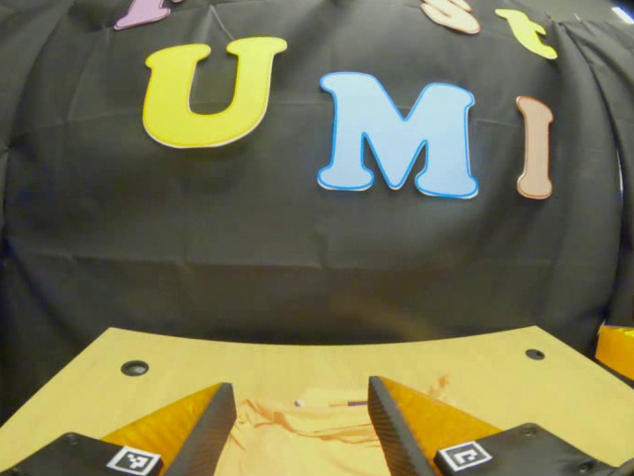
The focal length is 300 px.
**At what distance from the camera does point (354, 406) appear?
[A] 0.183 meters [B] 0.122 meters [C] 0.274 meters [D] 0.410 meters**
D

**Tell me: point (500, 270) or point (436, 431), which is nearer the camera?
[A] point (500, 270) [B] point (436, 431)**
B

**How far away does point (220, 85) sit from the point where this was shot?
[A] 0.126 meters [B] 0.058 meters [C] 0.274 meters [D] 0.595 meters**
D

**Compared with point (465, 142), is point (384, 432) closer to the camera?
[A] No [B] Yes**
B

